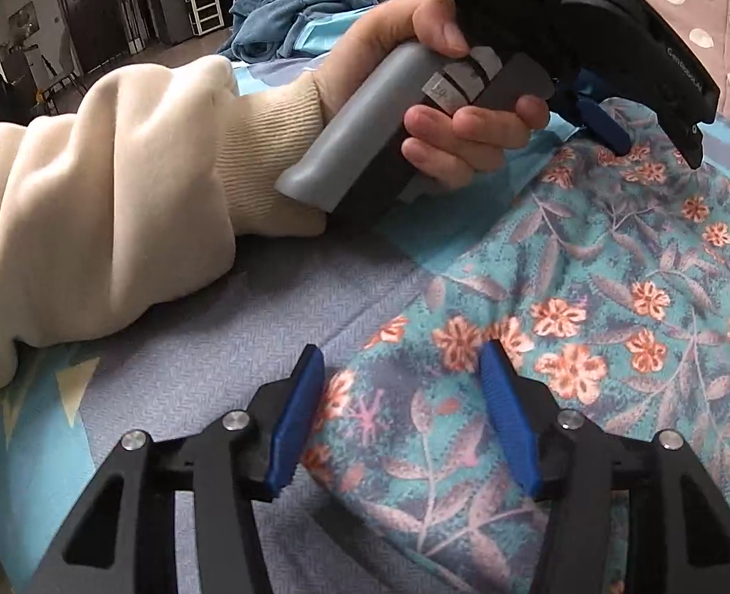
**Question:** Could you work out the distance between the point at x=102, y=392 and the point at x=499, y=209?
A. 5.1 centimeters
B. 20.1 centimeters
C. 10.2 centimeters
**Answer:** B

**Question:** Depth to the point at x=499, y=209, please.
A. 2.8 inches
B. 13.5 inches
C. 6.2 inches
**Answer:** C

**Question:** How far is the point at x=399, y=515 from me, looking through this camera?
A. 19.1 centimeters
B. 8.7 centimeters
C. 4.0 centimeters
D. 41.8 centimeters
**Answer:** B

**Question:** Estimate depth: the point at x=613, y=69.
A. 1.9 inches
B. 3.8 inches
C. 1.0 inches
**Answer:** B

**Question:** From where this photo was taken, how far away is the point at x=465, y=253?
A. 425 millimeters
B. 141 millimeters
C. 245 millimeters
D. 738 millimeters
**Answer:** B

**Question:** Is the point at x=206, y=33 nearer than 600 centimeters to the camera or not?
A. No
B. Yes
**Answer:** B

